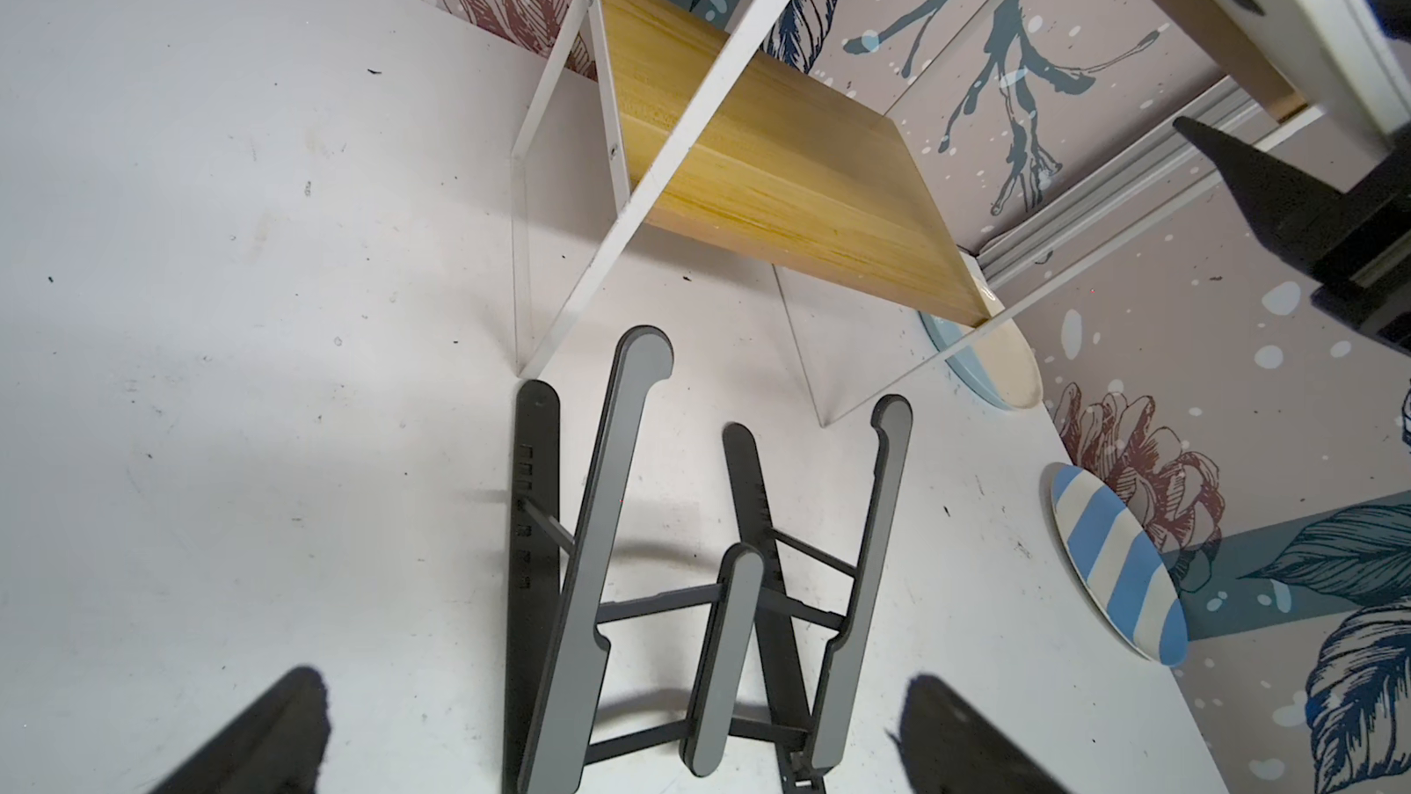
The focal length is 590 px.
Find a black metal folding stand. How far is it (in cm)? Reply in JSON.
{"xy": [556, 646], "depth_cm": 26.2}
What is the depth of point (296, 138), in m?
0.405
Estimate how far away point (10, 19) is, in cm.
34.8
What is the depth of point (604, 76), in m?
0.324
